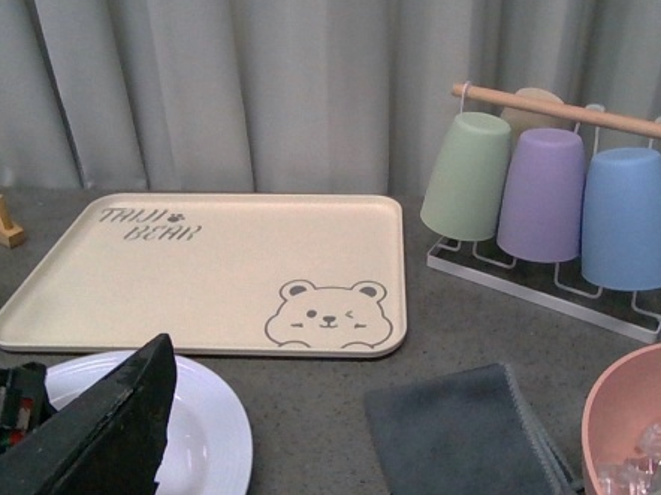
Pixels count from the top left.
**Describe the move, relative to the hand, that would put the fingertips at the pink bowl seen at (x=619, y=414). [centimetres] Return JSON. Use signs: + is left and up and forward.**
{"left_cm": -16.2, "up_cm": -23.7, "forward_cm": 19.4}

